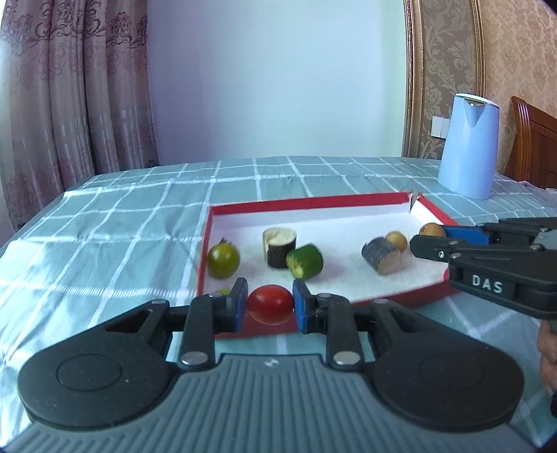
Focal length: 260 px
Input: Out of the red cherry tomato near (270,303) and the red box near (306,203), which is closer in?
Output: The red cherry tomato.
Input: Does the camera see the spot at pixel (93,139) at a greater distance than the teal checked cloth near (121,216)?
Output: Yes.
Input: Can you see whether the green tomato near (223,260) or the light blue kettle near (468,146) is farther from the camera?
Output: The light blue kettle.
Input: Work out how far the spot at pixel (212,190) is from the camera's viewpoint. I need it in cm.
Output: 47.5 centimeters.
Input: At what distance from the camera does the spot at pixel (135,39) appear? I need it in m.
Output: 0.946 meters.
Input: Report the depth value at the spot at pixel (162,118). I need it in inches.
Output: 46.9 inches.
